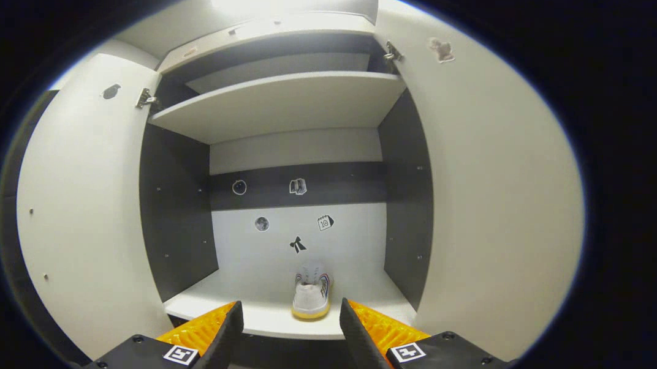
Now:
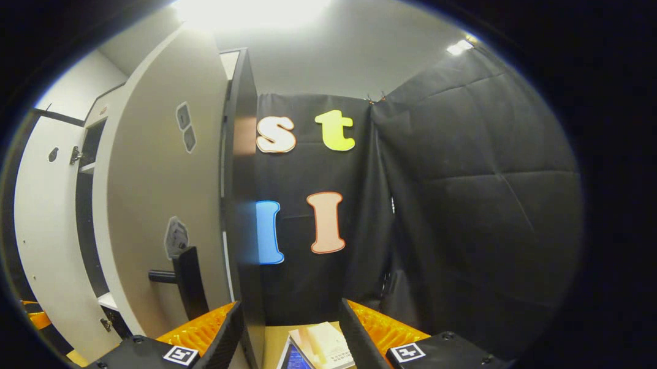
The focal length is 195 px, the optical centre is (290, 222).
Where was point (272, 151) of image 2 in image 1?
hidden
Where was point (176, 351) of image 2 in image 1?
on the gripper
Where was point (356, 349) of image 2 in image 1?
on the gripper
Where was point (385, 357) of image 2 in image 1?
on the gripper
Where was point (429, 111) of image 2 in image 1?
out of view
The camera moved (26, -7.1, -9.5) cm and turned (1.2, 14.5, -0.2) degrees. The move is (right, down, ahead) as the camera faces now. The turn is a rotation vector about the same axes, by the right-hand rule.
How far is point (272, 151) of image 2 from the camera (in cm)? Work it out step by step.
Same point in image 1: hidden, so can't triangulate
Depth by eye ≈ 82.6 cm
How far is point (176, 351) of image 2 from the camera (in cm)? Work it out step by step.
Same point in image 1: it moves with the camera, so can't triangulate
Depth by eye ≈ 6.0 cm
